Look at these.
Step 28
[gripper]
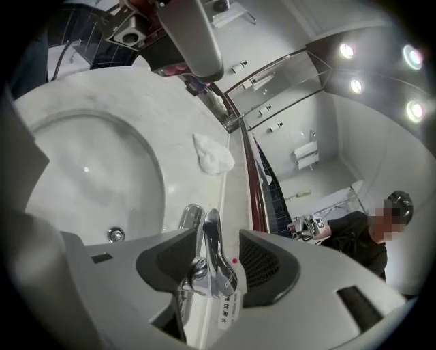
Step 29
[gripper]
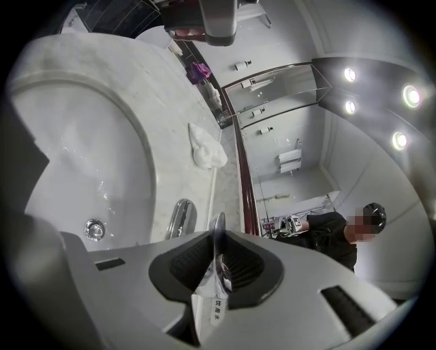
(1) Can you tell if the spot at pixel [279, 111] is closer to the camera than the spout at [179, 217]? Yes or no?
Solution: no
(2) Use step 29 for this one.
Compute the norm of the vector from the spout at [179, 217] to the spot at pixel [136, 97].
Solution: 0.27 m
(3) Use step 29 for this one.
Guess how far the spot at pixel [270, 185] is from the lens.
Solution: 1.73 m
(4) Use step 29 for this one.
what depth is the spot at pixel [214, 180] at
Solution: 0.37 m
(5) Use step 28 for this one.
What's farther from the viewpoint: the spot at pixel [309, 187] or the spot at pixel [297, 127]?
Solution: the spot at pixel [309, 187]
